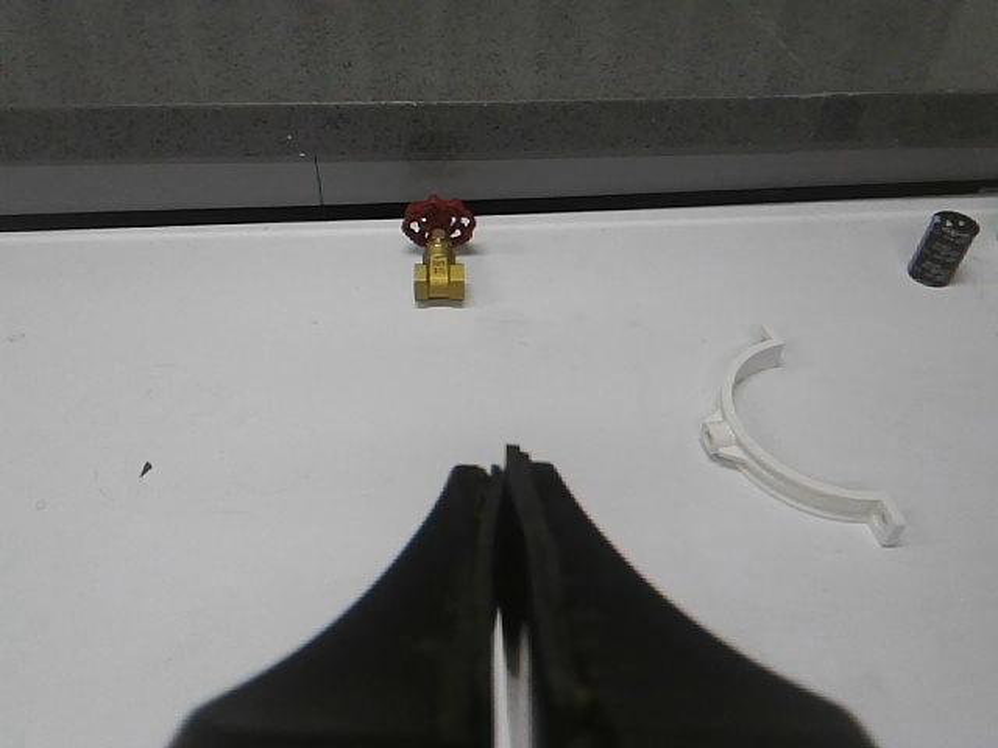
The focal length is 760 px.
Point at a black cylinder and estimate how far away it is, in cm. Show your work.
Location: (951, 232)
Edge pixels: (925, 285), (960, 213)
Apparent span = √((960 - 925)² + (285 - 213)²) = 80 px
Actual span ≈ 5.2 cm
Distance = focal length · actual span / apparent span = 760 · 5.2 / 80 = 49.4 cm
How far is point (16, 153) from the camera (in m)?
0.525
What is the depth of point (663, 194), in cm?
61.1
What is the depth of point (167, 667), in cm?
33.8
